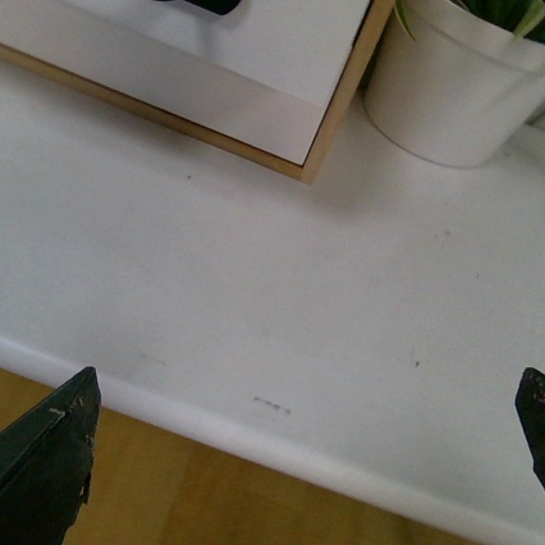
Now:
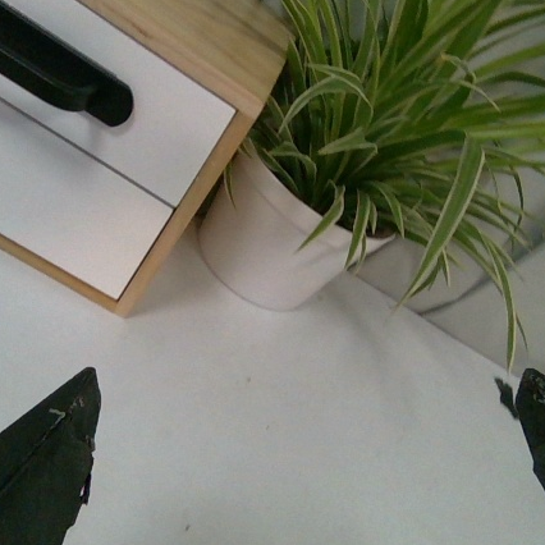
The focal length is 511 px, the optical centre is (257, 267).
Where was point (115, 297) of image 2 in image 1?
[300, 162]
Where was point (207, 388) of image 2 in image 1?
[407, 243]
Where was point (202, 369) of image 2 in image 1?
[398, 226]
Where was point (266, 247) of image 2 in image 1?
[447, 92]
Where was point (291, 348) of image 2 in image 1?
[485, 203]
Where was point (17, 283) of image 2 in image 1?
[208, 162]
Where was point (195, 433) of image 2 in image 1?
[404, 282]
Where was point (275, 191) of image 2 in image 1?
[453, 18]
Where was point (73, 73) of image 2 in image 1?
out of view
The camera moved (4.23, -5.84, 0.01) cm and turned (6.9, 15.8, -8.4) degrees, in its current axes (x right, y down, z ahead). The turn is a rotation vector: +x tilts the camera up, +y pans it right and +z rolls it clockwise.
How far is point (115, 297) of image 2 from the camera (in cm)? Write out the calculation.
Match in image 1: (300, 162)
Lens distortion: small
Corrected for the turn = (300, 162) rotated by (-6.9, -15.8, 8.4) degrees = (169, 221)
Disparity in y = 221 − 297 = -76 px
Pixels from centre = 221 − 267 = -46 px
Depth = (focal length × move down − pixels from centre × move ahead) ÷ disparity = (511 × (-5.84) − (-46) × 0.01) ÷ (-76) = (-2984.24 − (-0.46)) ÷ (-76) = -2983.78 ÷ (-76) = 39.3 cm
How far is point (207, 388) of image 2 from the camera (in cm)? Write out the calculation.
Match in image 1: (407, 243)
Lens distortion: small
Corrected for the turn = (407, 243) rotated by (-6.9, -15.8, 8.4) degrees = (260, 316)
Disparity in y = 316 − 388 = -72 px
Pixels from centre = 316 − 267 = 49 px
Depth = (focal length × move down − pixels from centre × move ahead) ÷ disparity = (511 × (-5.84) − 49 × 0.01) ÷ (-72) = (-2984.24 − 0.49) ÷ (-72) = -2984.73 ÷ (-72) = 41.5 cm
